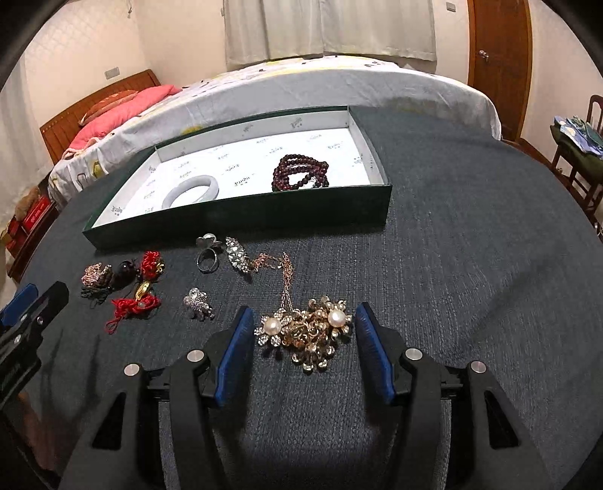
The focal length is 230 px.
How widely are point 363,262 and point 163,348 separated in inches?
5.72

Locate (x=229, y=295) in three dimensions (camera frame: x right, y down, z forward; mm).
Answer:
(-50, 28, 144)

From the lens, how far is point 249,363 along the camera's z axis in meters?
0.113

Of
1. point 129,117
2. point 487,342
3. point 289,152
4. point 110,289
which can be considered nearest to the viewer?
point 487,342

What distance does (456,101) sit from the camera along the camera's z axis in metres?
0.382

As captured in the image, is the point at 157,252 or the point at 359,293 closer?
the point at 359,293

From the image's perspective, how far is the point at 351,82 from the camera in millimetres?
414

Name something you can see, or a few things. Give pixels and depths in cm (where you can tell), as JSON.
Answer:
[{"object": "pale bangle", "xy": [192, 190]}, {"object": "box", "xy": [233, 222], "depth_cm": 16.7}, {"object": "ring", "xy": [207, 258]}, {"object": "dark tablecloth", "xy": [471, 271], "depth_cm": 12.9}, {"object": "pearl necklace", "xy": [307, 333]}]

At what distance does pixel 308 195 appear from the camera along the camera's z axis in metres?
0.148

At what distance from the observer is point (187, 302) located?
13.3 centimetres

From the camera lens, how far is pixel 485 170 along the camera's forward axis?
20.8 cm

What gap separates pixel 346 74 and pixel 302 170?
38.5 centimetres

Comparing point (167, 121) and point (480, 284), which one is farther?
point (167, 121)

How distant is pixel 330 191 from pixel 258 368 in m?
0.115

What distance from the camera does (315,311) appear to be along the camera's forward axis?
0.121m

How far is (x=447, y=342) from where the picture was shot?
4.08 inches

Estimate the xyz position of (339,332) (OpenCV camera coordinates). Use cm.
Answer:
(1.8, 4.1, 11.4)

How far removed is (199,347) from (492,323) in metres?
0.181
